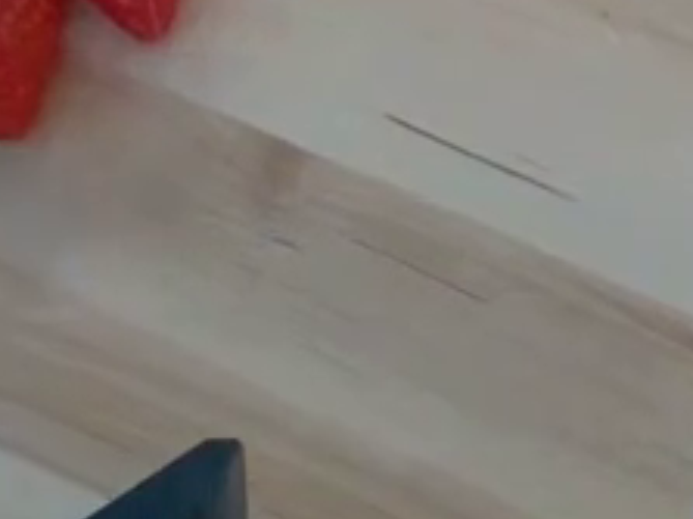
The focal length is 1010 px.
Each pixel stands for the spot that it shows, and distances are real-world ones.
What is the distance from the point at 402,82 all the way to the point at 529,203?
3.4 cm

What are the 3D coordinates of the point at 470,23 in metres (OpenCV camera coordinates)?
(0.024, -0.044, 0.191)

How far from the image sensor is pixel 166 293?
0.194m

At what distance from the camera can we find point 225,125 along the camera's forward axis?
19.8cm

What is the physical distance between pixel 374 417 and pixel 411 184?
0.043 metres

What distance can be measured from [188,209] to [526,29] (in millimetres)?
72

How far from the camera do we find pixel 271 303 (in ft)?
0.621

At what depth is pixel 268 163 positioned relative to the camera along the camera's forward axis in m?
0.194

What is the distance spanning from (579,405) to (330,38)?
0.083 m

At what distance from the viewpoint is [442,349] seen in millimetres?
181

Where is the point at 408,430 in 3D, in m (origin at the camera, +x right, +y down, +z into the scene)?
(0.011, 0.031, 0.179)

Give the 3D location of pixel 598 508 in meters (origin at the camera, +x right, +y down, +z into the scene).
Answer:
(0.044, 0.043, 0.170)

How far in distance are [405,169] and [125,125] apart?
0.057m

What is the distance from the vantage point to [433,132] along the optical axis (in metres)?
0.188

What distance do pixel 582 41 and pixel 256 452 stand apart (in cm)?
9.6

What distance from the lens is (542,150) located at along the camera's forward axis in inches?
7.21

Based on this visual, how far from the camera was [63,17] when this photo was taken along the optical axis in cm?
20.3

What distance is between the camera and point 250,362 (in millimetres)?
188
